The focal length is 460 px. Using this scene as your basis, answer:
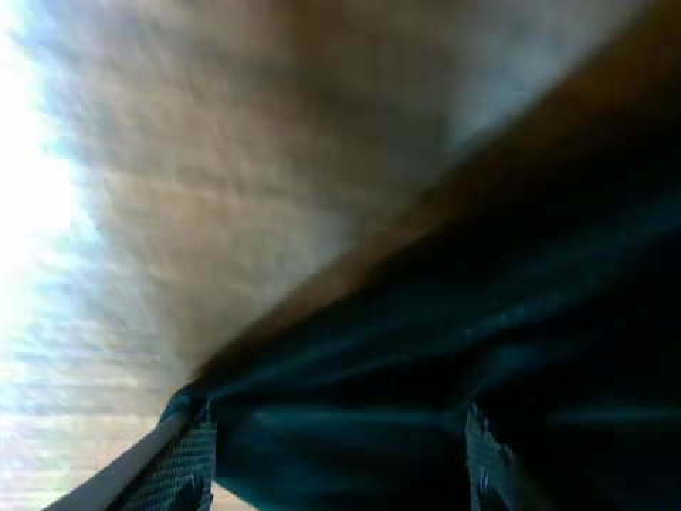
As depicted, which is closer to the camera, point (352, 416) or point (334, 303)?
point (334, 303)

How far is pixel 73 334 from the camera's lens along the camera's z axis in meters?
0.072

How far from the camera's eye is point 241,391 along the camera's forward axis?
87mm

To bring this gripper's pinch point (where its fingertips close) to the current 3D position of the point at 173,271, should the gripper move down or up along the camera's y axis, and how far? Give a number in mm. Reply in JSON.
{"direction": "up", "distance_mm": 32}

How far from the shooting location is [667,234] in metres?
0.070

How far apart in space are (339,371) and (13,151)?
2.40 inches

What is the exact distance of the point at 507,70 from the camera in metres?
0.047

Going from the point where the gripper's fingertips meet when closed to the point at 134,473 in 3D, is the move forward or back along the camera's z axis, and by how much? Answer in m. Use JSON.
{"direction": "back", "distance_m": 0.032}

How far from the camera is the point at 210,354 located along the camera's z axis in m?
0.079

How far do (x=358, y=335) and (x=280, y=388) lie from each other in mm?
20

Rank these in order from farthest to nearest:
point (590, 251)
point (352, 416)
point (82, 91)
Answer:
1. point (352, 416)
2. point (590, 251)
3. point (82, 91)

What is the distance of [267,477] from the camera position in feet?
0.356

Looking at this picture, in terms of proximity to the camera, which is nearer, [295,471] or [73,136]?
[73,136]

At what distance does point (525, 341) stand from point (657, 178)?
0.121ft

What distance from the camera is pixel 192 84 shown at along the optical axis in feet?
0.150

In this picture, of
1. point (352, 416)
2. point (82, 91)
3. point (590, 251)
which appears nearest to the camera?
point (82, 91)

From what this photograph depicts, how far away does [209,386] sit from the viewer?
0.280ft

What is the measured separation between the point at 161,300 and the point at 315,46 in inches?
1.66

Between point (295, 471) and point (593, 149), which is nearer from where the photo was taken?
point (593, 149)

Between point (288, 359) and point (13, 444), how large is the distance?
0.065m

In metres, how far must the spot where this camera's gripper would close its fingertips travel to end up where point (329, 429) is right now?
0.005

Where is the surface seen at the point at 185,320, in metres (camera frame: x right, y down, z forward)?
(-0.024, 0.010, 0.071)

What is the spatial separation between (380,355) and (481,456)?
0.025 m

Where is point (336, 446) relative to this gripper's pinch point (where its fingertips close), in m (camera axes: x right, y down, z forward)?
(0.000, 0.009, 0.008)

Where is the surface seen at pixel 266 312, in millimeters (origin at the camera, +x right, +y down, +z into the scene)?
(-11, 9, 71)

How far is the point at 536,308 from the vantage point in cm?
7.9

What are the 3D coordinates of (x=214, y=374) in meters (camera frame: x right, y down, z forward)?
(-0.023, 0.021, 0.083)
